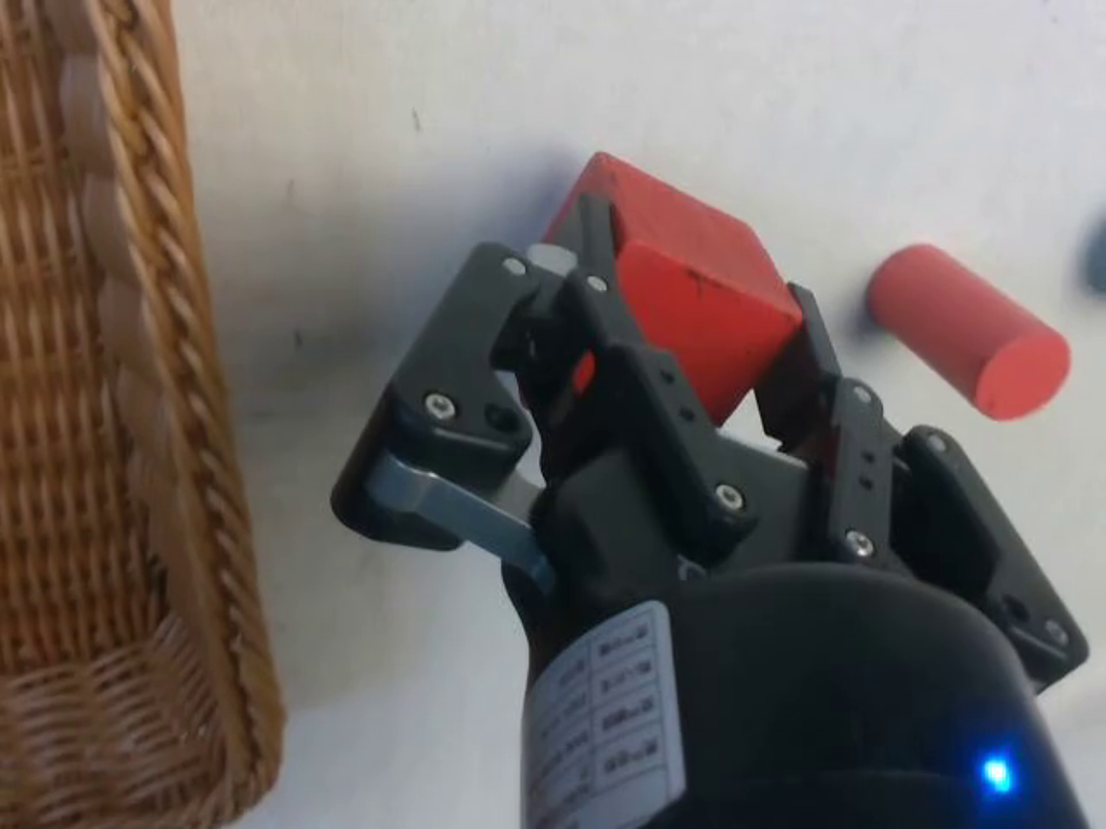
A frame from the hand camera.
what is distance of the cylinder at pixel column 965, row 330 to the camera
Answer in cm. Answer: about 29.3 centimetres
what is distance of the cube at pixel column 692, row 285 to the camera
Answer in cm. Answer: about 22.6 centimetres
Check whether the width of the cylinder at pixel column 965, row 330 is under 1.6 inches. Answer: yes
